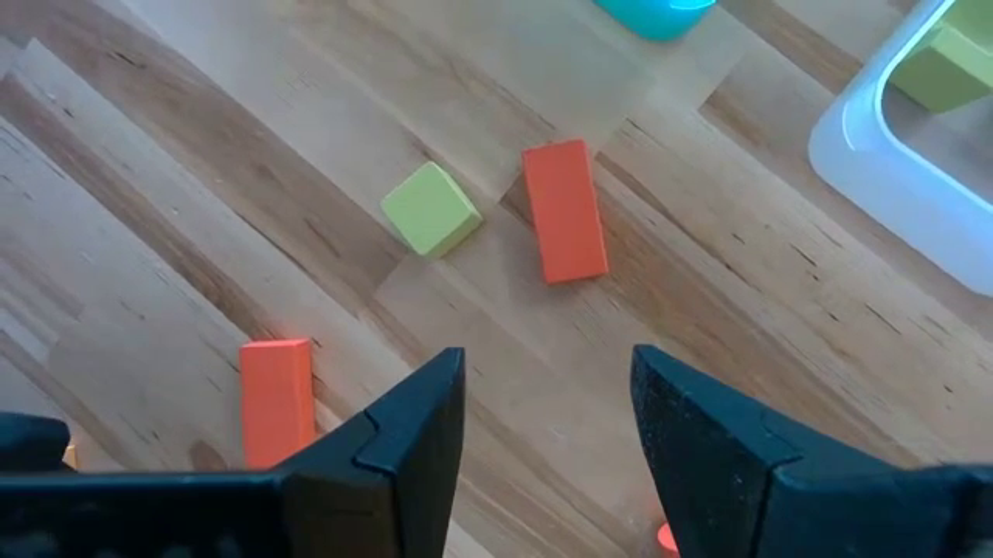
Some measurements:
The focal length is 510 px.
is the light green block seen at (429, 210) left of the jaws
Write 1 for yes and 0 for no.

1

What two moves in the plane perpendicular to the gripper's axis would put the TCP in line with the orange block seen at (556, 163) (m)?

The gripper should go 0.011 m to the right and 0.026 m up.

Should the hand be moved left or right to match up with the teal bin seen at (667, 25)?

Easy: right.

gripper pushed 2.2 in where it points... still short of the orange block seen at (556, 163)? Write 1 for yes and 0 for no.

1

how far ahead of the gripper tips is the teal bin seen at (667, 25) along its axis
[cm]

14.1 cm in the pointing direction.

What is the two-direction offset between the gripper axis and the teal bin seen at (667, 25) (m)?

The sideways and vertical offset from the gripper's axis to the teal bin seen at (667, 25) is 0.057 m to the right and 0.083 m up.

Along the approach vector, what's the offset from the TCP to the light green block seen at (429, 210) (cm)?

Close to 11.5 cm.

